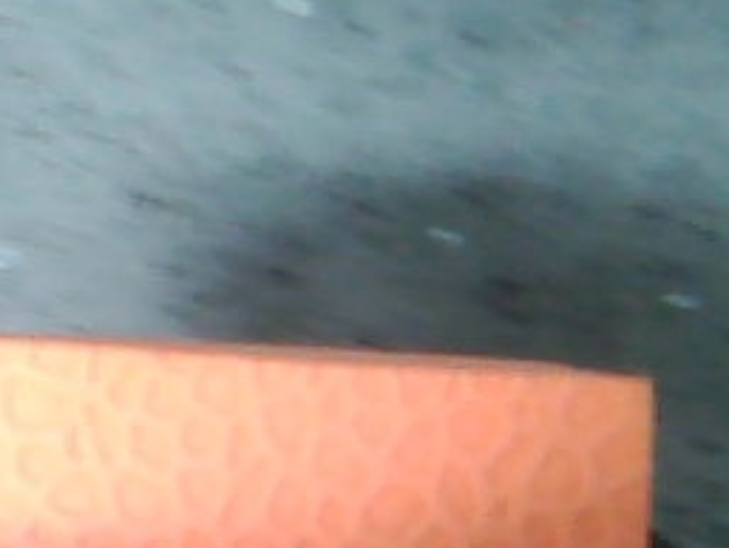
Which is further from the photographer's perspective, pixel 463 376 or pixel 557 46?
pixel 557 46

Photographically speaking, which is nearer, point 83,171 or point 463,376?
point 463,376

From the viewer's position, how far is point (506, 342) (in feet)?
0.670

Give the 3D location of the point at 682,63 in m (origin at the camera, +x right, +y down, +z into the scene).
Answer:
(0.045, -0.030, 0.208)

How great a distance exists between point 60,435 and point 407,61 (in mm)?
120

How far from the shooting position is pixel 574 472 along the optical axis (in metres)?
0.102

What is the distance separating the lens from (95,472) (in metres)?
0.100

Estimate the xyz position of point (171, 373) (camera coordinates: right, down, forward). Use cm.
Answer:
(-1.4, 0.7, 10.1)

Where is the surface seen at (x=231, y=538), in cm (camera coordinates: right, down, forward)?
(-0.9, 1.9, 9.9)

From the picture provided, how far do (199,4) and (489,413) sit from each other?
12.2cm

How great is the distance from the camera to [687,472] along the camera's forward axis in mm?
202

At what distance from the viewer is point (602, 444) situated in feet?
0.337

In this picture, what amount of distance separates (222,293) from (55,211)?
0.028 meters

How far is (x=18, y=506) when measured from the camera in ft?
0.324

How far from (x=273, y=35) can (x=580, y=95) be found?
0.046 metres

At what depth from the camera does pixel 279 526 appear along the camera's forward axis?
0.099 m

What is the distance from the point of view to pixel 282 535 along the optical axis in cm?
9.9

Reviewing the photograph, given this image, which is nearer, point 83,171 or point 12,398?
point 12,398

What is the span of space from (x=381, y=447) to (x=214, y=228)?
10.9cm

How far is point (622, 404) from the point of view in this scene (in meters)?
0.103

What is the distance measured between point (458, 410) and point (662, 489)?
0.353ft
